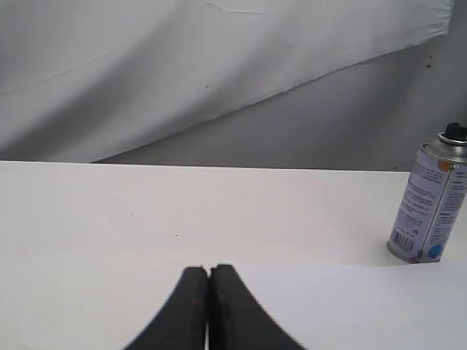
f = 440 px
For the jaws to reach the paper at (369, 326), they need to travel 0.154 meters right, 0.192 meters down and 0.255 meters forward.
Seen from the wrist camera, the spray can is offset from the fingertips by 0.249 meters right.
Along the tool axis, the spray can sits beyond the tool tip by 0.359 meters.
